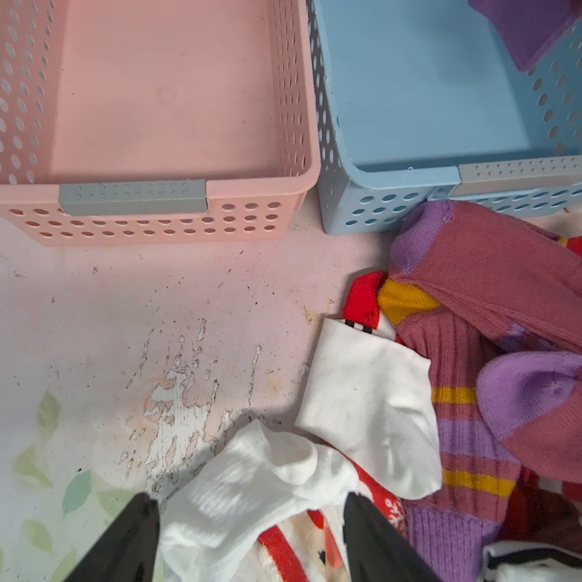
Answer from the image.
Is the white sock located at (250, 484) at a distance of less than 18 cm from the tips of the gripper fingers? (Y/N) Y
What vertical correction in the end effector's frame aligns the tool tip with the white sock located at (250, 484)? 8.7 cm down
